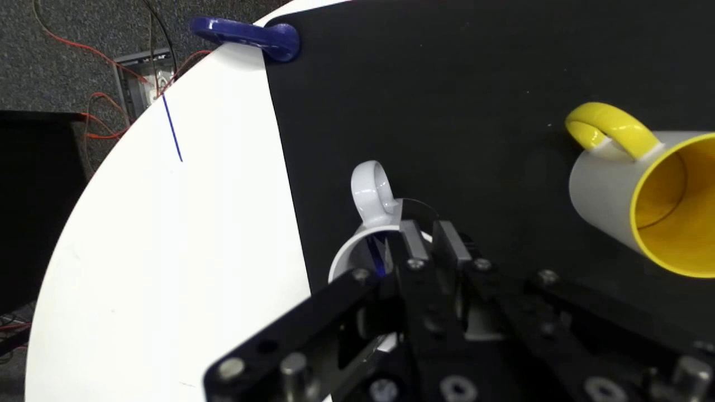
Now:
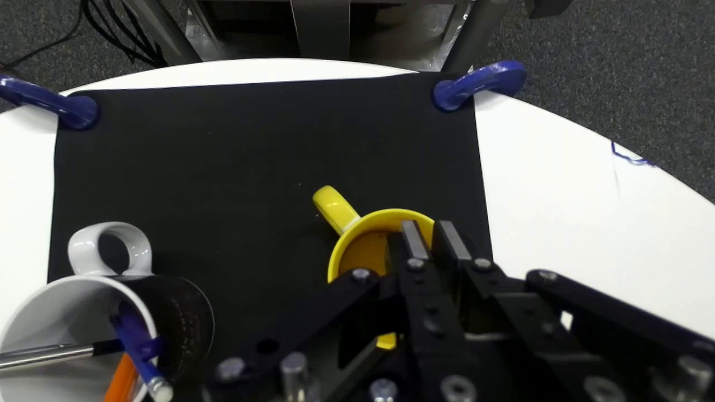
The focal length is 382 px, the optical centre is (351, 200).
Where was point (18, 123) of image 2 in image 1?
[225, 63]
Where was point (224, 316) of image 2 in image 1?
[459, 232]
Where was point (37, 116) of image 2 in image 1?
[241, 53]
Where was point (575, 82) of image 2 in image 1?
out of view
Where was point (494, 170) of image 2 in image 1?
out of view
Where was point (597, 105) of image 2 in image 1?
out of view
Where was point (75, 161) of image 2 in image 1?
[289, 96]
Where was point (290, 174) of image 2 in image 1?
[517, 81]
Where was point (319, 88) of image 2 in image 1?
out of view
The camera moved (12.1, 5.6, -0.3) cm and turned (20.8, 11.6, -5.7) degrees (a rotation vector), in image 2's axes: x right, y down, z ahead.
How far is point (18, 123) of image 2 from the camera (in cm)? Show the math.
In image 1: (225, 63)
Lens distortion: small
Without the rotation = (225, 63) rotated by (-20.8, -11.6, 5.7) degrees = (152, 186)
Parallax in x = 152 - 18 = 134 px
Pixels from centre = 152 - 351 = -199 px
Depth = (focal length × move right - pixels from centre × move ahead) / parallax = (382 × 12.1 - (-199) × (-0.3)) / 134 = (4622.2 - 59.7) / 134 = 4562.5 / 134 = 34.0 cm
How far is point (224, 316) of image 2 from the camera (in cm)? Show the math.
In image 1: (459, 232)
Lens distortion: small
Without the rotation = (459, 232) rotated by (-20.8, -11.6, 5.7) degrees = (374, 387)
Parallax in x = 374 - 224 = 150 px
Pixels from centre = 374 - 351 = 23 px
Depth = (focal length × move right - pixels from centre × move ahead) / parallax = (382 × 12.1 - 23 × (-0.3)) / 150 = (4622.2 - (-6.9)) / 150 = 4629.1 / 150 = 30.9 cm
